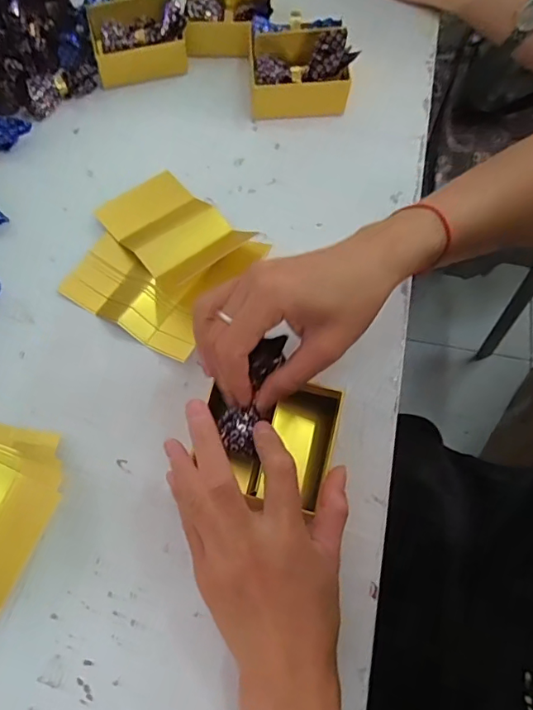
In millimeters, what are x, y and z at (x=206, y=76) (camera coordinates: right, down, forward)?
(-64, -271, 522)

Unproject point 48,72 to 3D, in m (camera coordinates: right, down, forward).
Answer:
(-0.226, -0.285, 0.518)

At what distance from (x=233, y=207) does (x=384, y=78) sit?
20.7cm

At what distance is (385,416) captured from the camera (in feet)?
1.192

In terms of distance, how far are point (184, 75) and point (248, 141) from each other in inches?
4.20

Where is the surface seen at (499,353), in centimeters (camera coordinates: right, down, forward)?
(53.0, 0.8, 123.9)

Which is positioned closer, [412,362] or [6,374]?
[6,374]

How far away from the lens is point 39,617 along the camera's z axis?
28.4 centimetres

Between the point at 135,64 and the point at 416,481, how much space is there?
47.6 centimetres

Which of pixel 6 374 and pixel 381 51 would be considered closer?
pixel 6 374

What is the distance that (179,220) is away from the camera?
429 mm

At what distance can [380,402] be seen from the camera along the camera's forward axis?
37.1cm

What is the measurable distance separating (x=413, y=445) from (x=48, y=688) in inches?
15.76

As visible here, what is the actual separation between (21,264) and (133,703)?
34.6 centimetres

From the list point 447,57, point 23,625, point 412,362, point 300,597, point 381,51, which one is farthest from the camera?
point 412,362

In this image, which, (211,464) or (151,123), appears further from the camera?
(151,123)

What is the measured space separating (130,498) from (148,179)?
0.284 metres

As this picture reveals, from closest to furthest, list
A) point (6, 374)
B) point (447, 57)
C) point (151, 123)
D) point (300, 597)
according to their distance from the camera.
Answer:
point (300, 597) → point (6, 374) → point (151, 123) → point (447, 57)

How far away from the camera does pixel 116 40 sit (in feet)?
1.596

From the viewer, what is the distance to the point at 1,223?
1.392 ft

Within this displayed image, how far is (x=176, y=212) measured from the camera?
1.427 ft

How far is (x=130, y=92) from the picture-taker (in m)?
0.507

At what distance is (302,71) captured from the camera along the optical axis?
0.486m
